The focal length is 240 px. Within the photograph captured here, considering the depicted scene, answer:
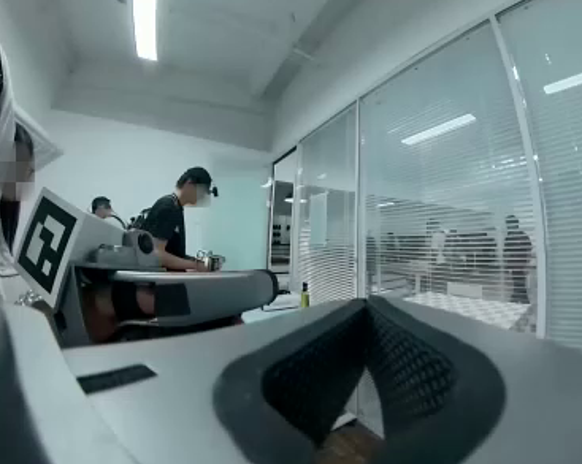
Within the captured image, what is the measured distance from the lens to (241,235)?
3204 mm

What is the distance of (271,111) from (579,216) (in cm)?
351.2

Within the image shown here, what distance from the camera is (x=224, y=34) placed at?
2.090 metres

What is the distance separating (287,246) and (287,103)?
1856mm

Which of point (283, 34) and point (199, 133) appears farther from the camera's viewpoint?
point (199, 133)

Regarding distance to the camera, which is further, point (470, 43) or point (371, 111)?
point (371, 111)

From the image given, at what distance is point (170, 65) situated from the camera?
2.677 metres

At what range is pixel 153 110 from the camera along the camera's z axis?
281.5 centimetres

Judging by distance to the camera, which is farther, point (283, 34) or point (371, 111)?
point (283, 34)

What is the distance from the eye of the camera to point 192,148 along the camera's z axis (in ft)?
9.822

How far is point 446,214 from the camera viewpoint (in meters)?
0.910

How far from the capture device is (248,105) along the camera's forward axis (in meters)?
3.128

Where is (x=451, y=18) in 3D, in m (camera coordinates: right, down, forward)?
(0.763, -1.112, 0.732)

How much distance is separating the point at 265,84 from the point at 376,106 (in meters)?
2.045

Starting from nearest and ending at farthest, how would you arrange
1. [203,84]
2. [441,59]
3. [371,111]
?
1. [441,59]
2. [371,111]
3. [203,84]

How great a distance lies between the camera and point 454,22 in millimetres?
723

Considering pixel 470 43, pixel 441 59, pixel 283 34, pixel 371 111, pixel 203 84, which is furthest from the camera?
pixel 203 84

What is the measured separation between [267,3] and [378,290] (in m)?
2.522

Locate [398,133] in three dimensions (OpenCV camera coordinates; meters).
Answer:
(0.583, -0.544, 1.153)

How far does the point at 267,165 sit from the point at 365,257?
2249mm

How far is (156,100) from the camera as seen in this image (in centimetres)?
280.8

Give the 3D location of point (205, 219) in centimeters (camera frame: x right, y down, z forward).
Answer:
(-107.1, -13.7, 308.4)

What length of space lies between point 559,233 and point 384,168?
949mm
